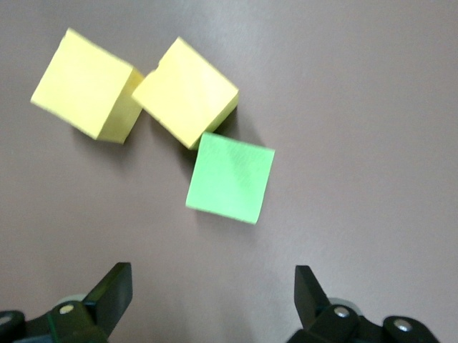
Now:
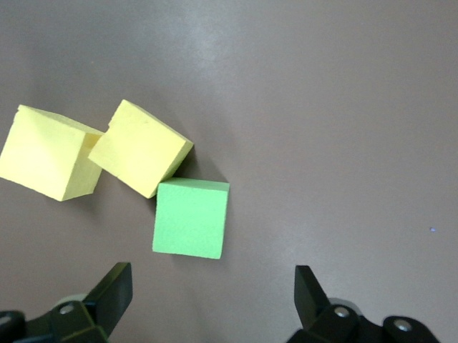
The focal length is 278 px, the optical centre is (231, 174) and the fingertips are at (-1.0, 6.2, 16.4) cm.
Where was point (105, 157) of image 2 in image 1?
[149, 97]
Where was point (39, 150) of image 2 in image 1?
[81, 80]
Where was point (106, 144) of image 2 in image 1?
[152, 84]
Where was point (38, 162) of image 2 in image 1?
[78, 92]
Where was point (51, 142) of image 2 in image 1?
[95, 74]
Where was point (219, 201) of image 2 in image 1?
[264, 160]
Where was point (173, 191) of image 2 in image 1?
[216, 144]
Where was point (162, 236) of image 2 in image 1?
[199, 190]
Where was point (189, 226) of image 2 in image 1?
[229, 183]
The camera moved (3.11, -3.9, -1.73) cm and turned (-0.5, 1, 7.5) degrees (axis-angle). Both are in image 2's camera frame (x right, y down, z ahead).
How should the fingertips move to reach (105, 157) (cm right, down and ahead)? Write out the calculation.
In image 1: (149, 97)
Lens distortion: small
Without the rotation = (149, 97) rotated by (0.5, -1, -7.5) degrees = (134, 106)
Disparity in y = 106 − 157 = -51 px
Pixels from centre = 106 − 174 = -68 px
Depth = (focal length × move down − pixels from centre × move ahead) / disparity = (278 × (-3.9) − (-68) × (-1.73)) / (-51) = (-1084.2 − 117.64) / (-51) = -1201.84 / (-51) = 23.6 cm
Right of the camera = (x − centre x) × depth / focal length = (105 − 231) × 23.6 / 278 = -10.7 cm
Down from the camera = (y − centre y) × depth / focal length = (157 − 174) × 23.6 / 278 = -1.4 cm
Offset = (right, down, depth) − fingertips = (-10.7, -1.4, 23.6) − (-1.0, 6.2, 16.4) = (-9.7, -7.6, 7.2) cm
Would the fingertips close on that exact spot? no
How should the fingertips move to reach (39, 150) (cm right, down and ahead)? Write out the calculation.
In image 1: (81, 80)
Lens distortion: small
Without the rotation = (81, 80) rotated by (0.5, -1, -7.5) degrees = (63, 97)
Disparity in y = 97 − 150 = -53 px
Pixels from centre = 97 − 174 = -77 px
Depth = (focal length × move down − pixels from centre × move ahead) / disparity = (278 × (-3.9) − (-77) × (-1.73)) / (-53) = (-1084.2 − 133.21) / (-53) = -1217.41 / (-53) = 23.0 cm
Right of the camera ≈ -16.0 cm
Down from the camera ≈ -2.0 cm
Offset = (right, down, depth) − fingertips = (-16.0, -2.0, 23.0) − (-1.0, 6.2, 16.4) = (-15.0, -8.2, 6.6) cm
Would the fingertips close on that exact spot? no
